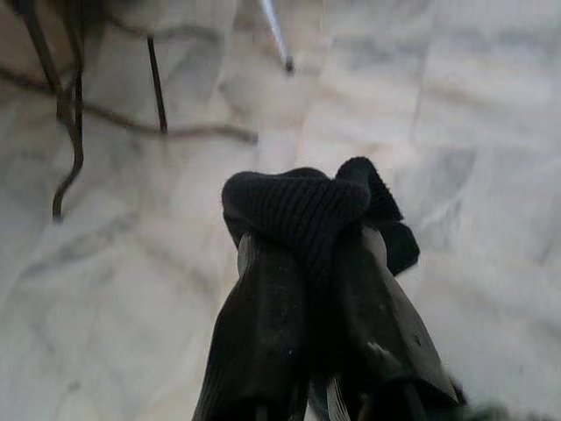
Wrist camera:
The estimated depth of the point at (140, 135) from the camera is one hundred one centimetres.
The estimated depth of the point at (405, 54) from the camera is eighty-eight centimetres.
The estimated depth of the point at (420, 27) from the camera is ninety centimetres.
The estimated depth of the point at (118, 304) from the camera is eighty-two centimetres.
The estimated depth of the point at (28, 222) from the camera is ninety-nine centimetres.
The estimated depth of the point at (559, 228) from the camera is sixty-five centimetres.
